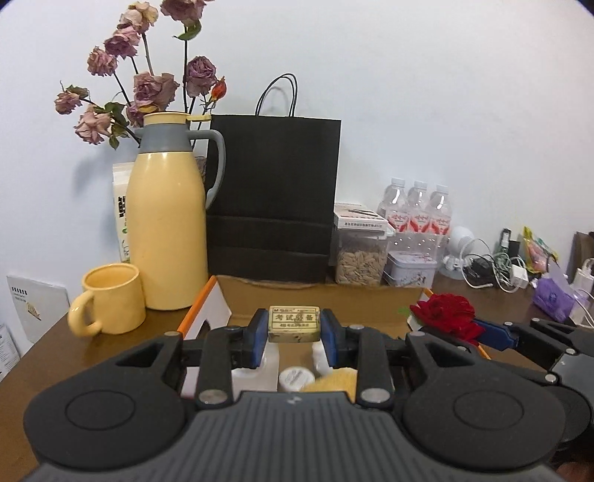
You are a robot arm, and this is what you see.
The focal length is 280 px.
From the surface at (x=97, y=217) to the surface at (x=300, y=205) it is 57 cm.
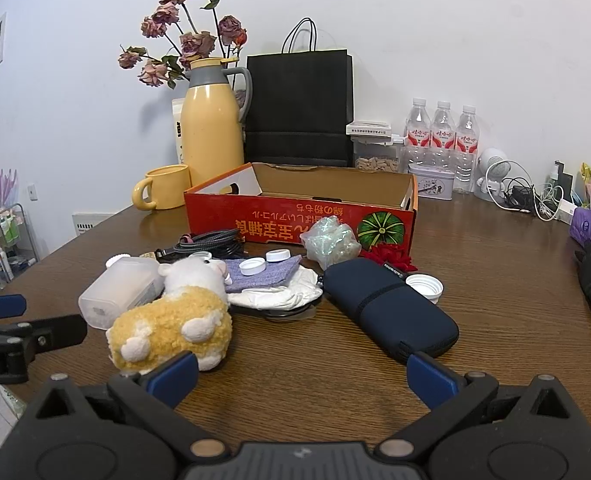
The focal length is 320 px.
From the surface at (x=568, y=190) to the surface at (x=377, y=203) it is 55 cm.
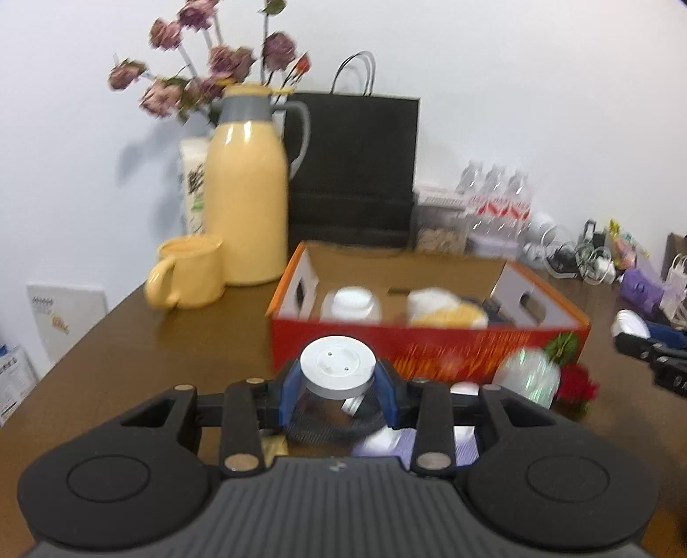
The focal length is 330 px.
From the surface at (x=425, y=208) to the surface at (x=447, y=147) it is 21 cm.
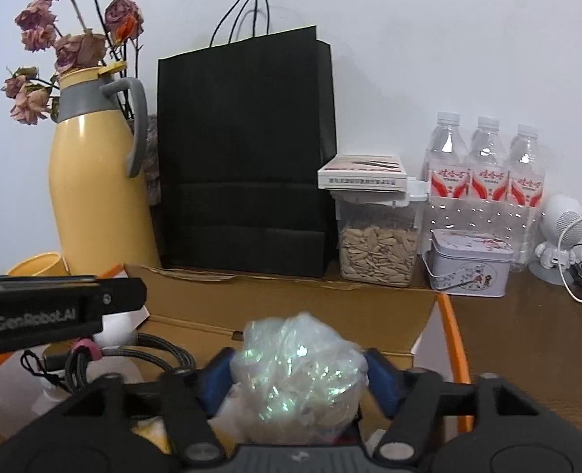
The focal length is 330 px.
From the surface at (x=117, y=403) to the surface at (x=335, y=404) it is 7 cm.
